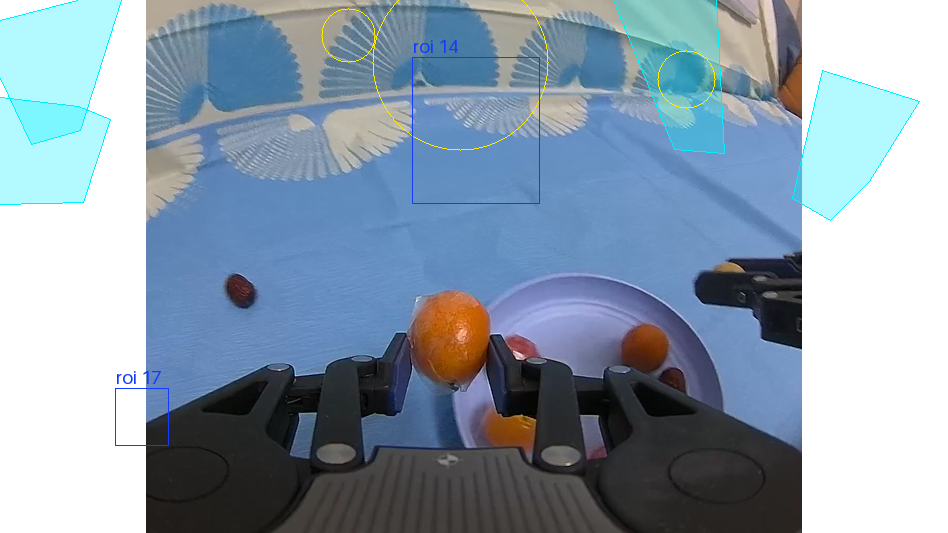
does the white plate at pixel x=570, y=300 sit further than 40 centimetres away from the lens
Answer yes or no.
No
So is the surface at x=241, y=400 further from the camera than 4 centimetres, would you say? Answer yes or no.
Yes
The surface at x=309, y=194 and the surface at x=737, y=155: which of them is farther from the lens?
The surface at x=737, y=155
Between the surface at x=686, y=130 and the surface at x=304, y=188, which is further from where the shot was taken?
The surface at x=686, y=130
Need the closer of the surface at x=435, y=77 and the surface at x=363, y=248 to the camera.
The surface at x=363, y=248
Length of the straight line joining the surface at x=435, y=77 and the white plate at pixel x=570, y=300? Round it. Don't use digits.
Forty-one centimetres
